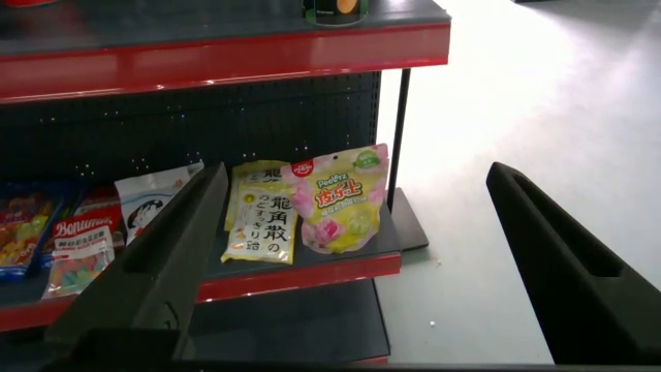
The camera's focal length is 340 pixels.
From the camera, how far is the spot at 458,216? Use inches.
approximately 54.8in
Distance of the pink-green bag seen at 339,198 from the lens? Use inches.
approximately 22.5in
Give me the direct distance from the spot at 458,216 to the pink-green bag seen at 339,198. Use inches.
approximately 38.2in
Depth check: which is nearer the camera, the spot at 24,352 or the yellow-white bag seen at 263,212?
the yellow-white bag seen at 263,212
